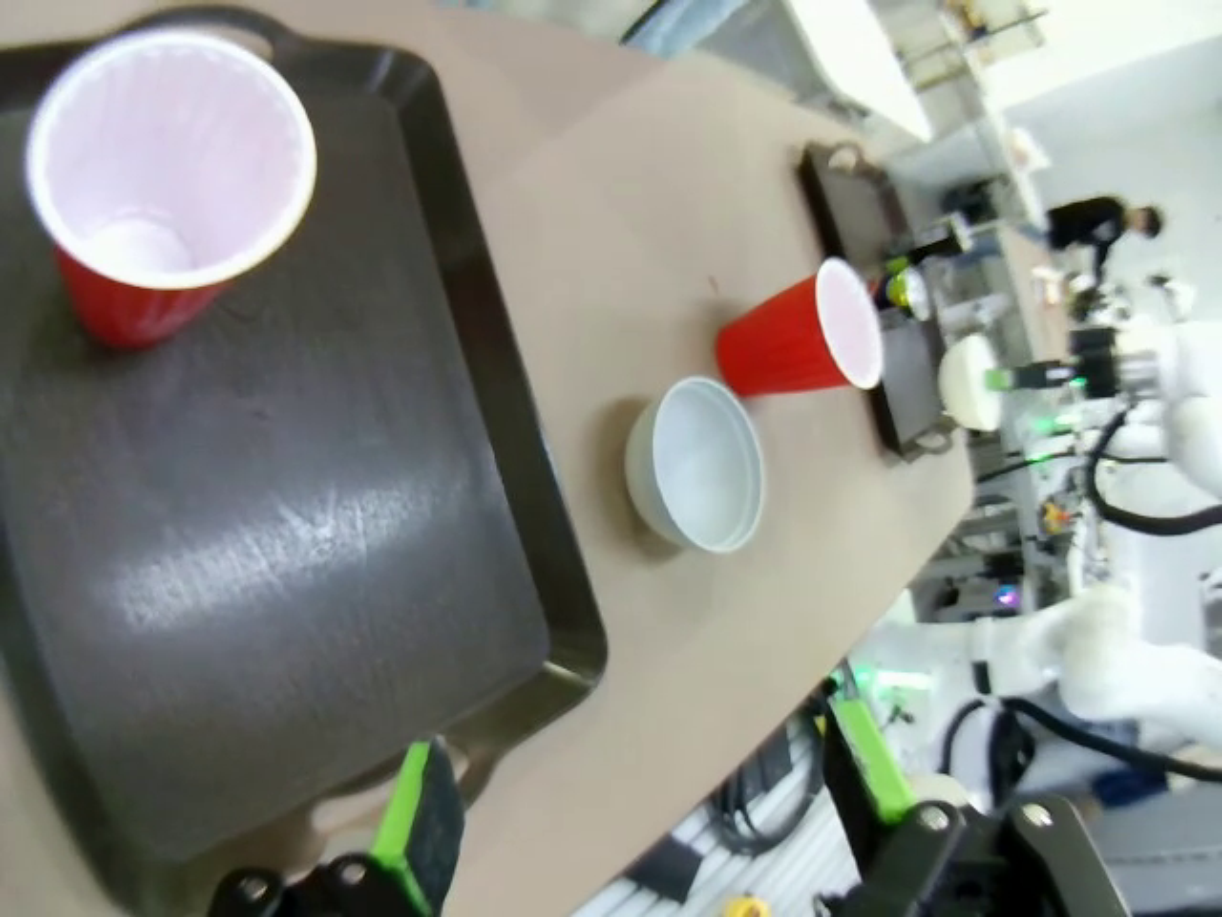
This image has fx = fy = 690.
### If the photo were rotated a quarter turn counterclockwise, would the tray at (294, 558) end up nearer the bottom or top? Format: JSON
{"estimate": "bottom"}

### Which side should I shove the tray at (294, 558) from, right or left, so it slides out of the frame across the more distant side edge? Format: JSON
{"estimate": "left"}

